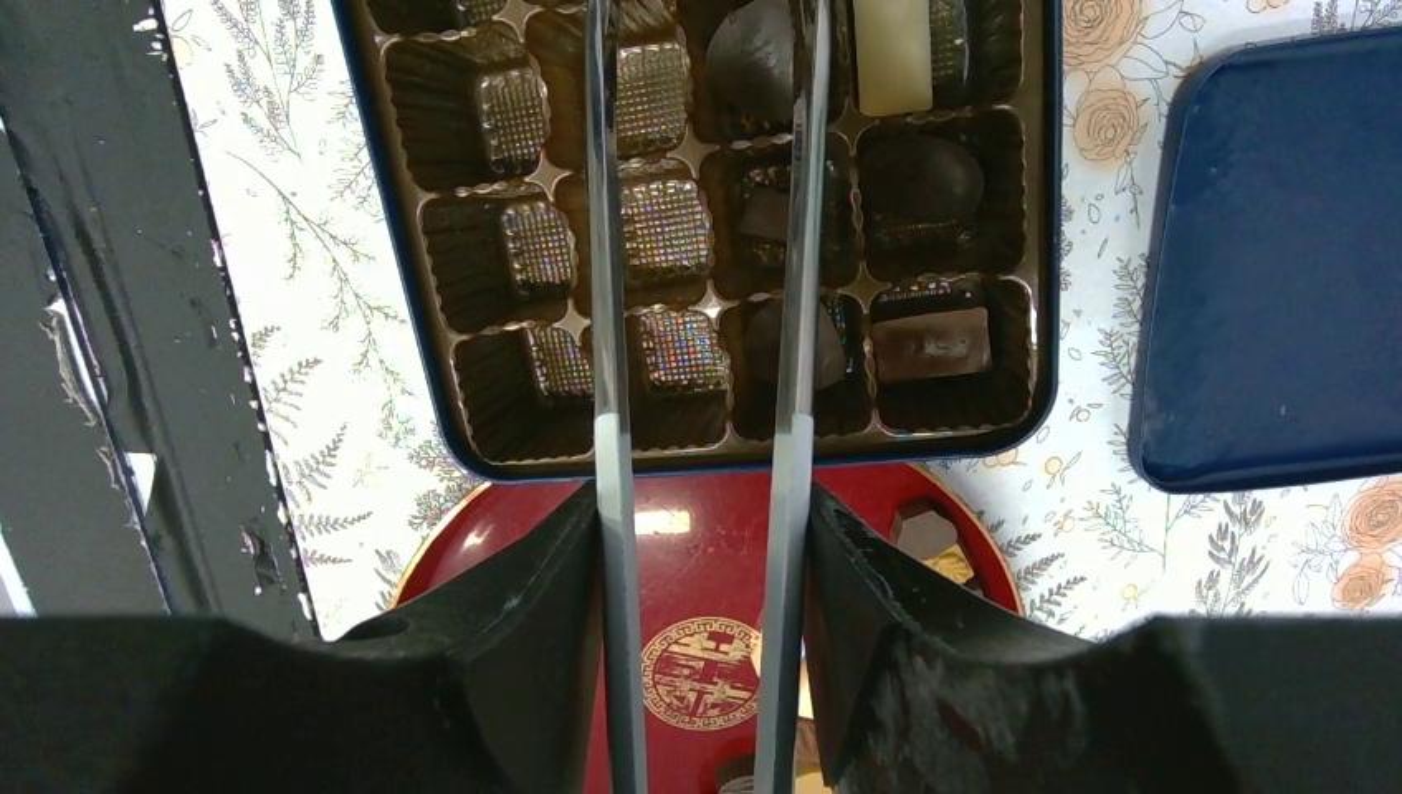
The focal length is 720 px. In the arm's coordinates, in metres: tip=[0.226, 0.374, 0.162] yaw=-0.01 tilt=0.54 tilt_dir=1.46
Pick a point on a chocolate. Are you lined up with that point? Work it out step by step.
Chocolate: pixel (926, 346)
Going straight down, the gripper lands at: (689, 359)
Error right in the picture ≈ 0.068 m
Error up in the picture ≈ 0.014 m
Picture right, in the arm's axes = (cos(yaw), sin(yaw)) = (cos(-0.01), sin(-0.01)) = (1.000, -0.010)
Picture up, in the arm's axes = (-sin(yaw), cos(yaw)) = (0.010, 1.000)
Move = error right · picture right + error up · picture up = 0.068 · (1.000, -0.010) + 0.014 · (0.010, 1.000) = (0.068, 0.013) m
Target = tip + move = (0.226, 0.374) + (0.068, 0.013) = (0.294, 0.387) m
Distance to move = √(0.068² + 0.013²) = 0.069 m
Lined up (within 0.02 m)? 0.069 ≥ 0.02, so no
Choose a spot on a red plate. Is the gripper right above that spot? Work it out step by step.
Red plate: pixel (703, 513)
Going straight down, the gripper lands at: (689, 359)
Error right in the picture ≈ 0.006 m
Error up in the picture ≈ -0.086 m
Picture right, in the arm's axes = (cos(yaw), sin(yaw)) = (cos(-0.01), sin(-0.01)) = (1.000, -0.010)
Picture up, in the arm's axes = (-sin(yaw), cos(yaw)) = (0.010, 1.000)
Move = error right · picture right + error up · picture up = 0.006 · (1.000, -0.010) + (-0.086) · (0.010, 1.000) = (0.005, -0.086) m
Target = tip + move = (0.226, 0.374) + (0.005, -0.086) = (0.231, 0.288) m
Distance to move = √(0.005² + (-0.086)²) = 0.086 m
Lined up (within 0.02 m)? 0.086 ≥ 0.02, so no
